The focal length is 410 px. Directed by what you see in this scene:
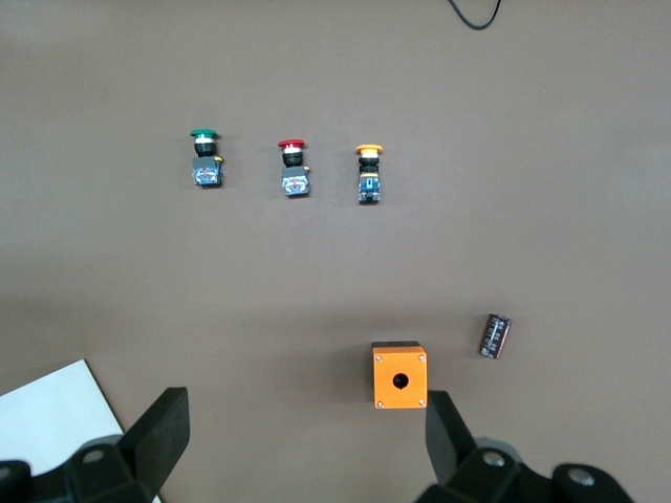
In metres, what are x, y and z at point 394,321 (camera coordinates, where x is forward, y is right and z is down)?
(0.619, 0.086, 0.104)

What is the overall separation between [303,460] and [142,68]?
2.134ft

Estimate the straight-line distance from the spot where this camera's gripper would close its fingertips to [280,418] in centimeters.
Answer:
51.6

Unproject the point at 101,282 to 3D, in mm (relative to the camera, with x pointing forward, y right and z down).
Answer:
(625, -368, 46)

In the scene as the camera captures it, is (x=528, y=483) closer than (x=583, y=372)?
Yes

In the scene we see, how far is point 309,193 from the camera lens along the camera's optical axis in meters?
0.610

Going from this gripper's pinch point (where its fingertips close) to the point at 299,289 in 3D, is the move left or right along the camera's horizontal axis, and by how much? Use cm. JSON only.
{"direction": "left", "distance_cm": 4.8}

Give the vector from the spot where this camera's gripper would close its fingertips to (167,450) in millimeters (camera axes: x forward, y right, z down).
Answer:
(-32, -45, 5)

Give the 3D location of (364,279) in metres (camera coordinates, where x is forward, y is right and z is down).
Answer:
(0.616, 0.040, 0.040)

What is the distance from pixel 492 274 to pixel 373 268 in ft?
0.587

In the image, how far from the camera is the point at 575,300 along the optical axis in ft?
2.004

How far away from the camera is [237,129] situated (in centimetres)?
60.6

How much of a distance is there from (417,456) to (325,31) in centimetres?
66.1

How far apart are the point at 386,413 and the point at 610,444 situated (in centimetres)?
35.1

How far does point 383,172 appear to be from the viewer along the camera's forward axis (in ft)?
1.986

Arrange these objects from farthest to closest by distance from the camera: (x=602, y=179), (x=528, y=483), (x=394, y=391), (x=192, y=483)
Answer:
(x=192, y=483) → (x=602, y=179) → (x=394, y=391) → (x=528, y=483)

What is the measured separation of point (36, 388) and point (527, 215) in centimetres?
72.2

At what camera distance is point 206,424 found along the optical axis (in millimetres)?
636

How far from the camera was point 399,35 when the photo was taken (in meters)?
0.592

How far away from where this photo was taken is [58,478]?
10.6cm

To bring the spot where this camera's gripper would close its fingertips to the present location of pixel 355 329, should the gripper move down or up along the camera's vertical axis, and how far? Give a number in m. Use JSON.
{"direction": "down", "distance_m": 0.057}

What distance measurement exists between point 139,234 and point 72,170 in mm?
141

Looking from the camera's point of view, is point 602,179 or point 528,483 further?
point 602,179

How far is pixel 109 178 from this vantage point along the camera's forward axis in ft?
2.016

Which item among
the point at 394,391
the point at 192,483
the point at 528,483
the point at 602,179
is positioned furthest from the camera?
the point at 192,483

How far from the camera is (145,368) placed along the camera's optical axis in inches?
24.87
